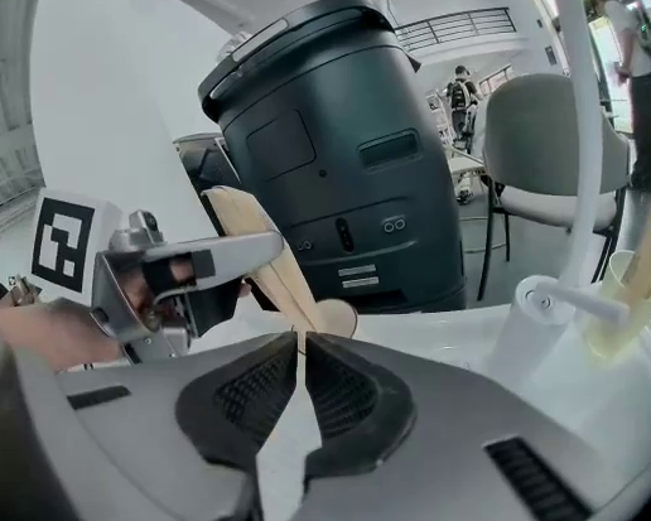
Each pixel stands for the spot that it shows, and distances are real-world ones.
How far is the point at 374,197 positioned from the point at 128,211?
0.456 meters

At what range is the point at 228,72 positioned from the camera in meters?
0.245

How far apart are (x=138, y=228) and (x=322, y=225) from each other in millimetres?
383

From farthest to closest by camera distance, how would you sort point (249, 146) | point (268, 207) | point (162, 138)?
point (268, 207)
point (249, 146)
point (162, 138)

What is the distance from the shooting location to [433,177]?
0.362 m

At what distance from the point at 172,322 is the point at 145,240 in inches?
2.62

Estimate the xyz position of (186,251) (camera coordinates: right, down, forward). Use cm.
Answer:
(-8.6, -0.4, 10.0)

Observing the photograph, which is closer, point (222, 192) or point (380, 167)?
point (222, 192)

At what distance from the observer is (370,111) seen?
0.305 m

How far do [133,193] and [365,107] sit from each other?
443 mm

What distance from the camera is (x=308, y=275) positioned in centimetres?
55.3

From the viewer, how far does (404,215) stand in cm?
40.4

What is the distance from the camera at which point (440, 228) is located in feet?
1.365

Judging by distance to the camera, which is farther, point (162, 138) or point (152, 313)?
point (162, 138)

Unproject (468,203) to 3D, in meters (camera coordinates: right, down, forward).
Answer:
(1.272, -0.461, 1.452)

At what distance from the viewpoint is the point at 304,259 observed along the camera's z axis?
1.731 ft

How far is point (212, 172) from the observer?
61.1cm

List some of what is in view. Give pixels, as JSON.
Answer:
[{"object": "faucet", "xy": [588, 143]}, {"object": "cup", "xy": [615, 292]}]
